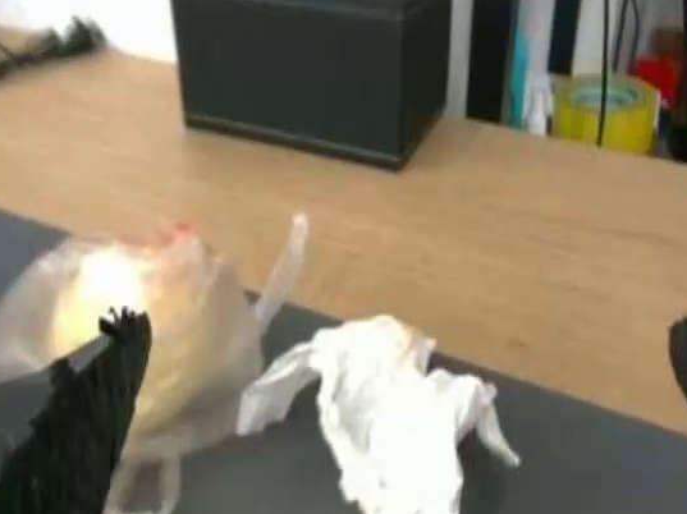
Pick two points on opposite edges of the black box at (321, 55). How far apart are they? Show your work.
True span ≈ 22.2 cm
Edges: (176, 43), (446, 67)
Apparent span = √((446 − 176)² + (67 − 43)²) = 271 px
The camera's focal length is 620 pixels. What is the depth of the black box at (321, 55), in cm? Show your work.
Depth = focal length × true span ÷ apparent span = 620 × 22.2 ÷ 271 = 50.8 cm
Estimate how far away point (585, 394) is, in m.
0.299
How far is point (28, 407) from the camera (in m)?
0.087
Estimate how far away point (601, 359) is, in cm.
31.7
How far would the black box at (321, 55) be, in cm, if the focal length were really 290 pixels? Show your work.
Depth = focal length × true span ÷ apparent span = 290 × 22.2 ÷ 271 = 23.8 cm
